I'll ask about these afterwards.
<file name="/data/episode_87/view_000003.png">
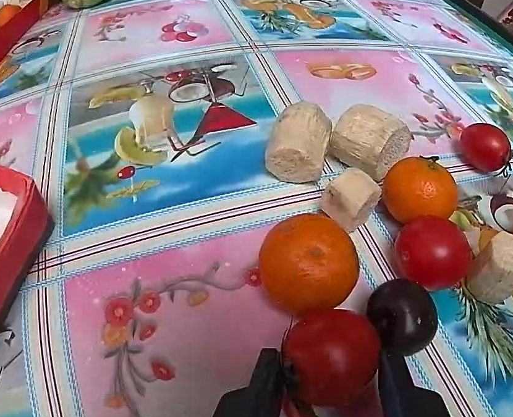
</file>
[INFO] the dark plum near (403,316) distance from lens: 12 cm
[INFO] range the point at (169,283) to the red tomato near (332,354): 7 cm
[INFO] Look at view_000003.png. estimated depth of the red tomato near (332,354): 10 cm
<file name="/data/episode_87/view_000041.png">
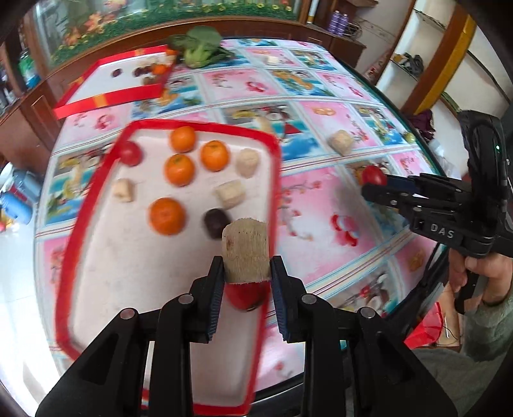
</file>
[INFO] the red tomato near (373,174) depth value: 16 cm
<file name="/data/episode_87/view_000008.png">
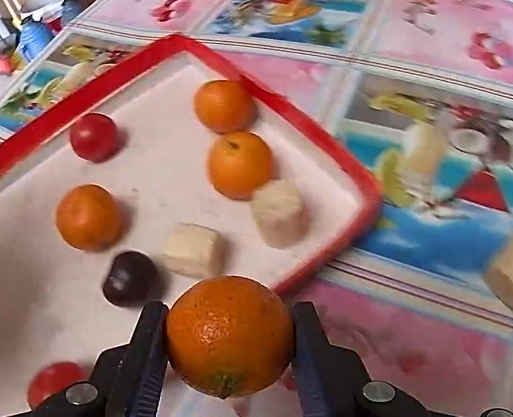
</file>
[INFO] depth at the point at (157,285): 21 cm
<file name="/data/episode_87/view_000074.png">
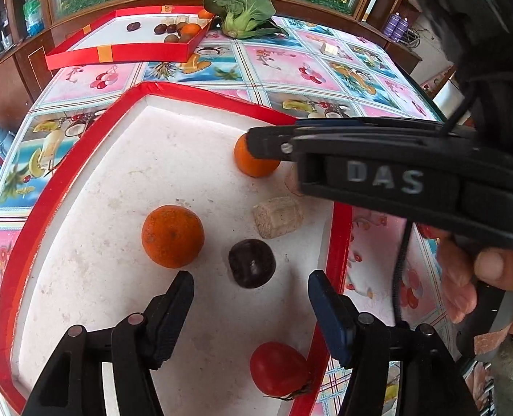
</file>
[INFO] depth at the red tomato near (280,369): 9 cm
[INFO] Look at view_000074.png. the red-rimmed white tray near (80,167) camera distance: 13 cm
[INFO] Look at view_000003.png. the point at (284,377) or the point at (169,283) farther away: the point at (169,283)
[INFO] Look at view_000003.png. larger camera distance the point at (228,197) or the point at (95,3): the point at (95,3)
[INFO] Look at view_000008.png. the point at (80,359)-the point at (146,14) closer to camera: the point at (80,359)
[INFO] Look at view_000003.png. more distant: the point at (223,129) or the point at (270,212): the point at (223,129)
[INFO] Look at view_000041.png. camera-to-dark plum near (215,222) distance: 18 cm
